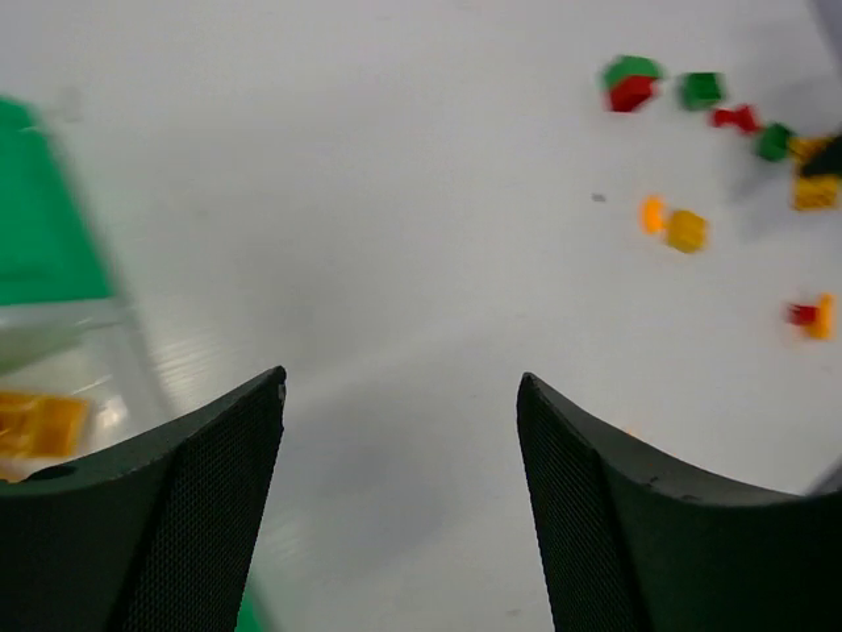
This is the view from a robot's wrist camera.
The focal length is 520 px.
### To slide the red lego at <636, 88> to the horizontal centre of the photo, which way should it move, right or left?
Left

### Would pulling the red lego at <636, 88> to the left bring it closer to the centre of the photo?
Yes

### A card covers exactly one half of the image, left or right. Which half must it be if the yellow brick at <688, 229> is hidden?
Right

